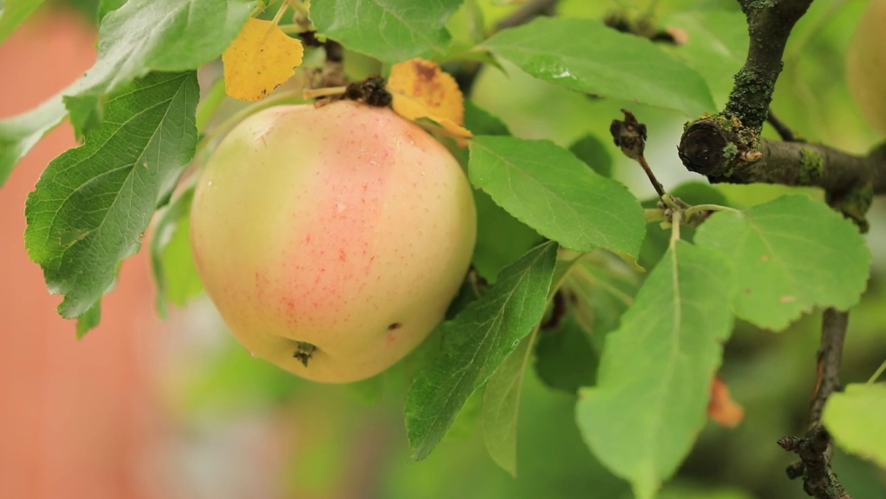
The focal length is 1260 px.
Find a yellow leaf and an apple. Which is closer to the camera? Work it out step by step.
Yellow leaf: pixel (428, 95), depth ~ 39.3 cm
Apple: pixel (331, 236), depth ~ 34.3 cm
Comparison: 34.3 < 39.3
Closer: apple
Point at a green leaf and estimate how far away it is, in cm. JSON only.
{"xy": [659, 369], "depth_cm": 28.4}
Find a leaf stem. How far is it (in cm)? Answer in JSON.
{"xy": [708, 208], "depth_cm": 34.4}
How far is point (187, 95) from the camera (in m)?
0.35
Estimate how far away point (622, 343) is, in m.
0.29
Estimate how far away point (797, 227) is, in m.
0.31
